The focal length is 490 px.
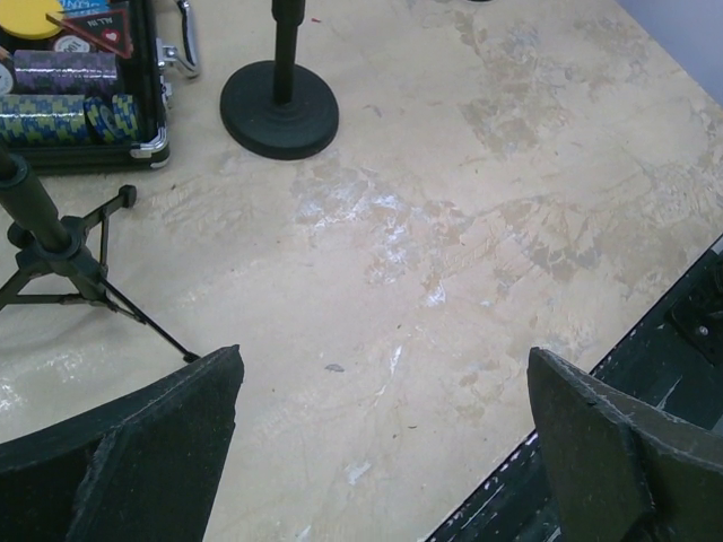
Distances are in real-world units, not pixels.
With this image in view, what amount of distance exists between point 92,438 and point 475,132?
0.50 metres

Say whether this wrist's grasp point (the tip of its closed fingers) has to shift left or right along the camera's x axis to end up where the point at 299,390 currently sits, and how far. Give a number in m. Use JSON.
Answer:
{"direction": "left", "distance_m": 0.053}

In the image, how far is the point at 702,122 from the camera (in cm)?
61.6

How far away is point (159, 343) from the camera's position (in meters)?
0.37

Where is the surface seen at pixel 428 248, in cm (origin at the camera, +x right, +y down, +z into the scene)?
(6.3, -2.0, 44.9)

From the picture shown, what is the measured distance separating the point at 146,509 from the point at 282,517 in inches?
10.73

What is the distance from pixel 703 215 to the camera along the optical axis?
0.54 metres

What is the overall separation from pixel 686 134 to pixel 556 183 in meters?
0.24

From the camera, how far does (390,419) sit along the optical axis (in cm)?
37.8

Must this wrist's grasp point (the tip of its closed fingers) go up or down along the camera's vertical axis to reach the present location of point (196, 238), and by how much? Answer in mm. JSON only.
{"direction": "up", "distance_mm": 52}

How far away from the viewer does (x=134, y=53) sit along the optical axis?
17.24 inches

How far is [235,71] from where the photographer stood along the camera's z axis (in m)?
0.47

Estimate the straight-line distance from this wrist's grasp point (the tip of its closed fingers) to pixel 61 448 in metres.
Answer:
0.09

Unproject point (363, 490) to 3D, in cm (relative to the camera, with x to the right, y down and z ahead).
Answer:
(0.2, 16.0, 35.3)

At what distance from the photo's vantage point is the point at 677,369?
0.44m

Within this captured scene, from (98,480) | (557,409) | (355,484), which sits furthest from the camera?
(355,484)

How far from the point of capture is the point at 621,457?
0.08m

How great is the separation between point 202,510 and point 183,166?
365mm

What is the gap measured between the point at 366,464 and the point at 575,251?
29.8 cm

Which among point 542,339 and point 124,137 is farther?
point 542,339

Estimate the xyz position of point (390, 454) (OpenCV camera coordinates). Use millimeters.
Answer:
(23, 140, 367)

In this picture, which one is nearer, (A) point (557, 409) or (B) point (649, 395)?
(A) point (557, 409)

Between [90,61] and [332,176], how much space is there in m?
0.21

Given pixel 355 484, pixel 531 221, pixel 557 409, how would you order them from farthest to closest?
pixel 531 221, pixel 355 484, pixel 557 409

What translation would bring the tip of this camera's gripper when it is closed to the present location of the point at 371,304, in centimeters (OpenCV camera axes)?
(0.2, 0.3, 26.7)

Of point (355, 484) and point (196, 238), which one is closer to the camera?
point (355, 484)

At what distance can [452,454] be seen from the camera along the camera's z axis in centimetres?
37.5
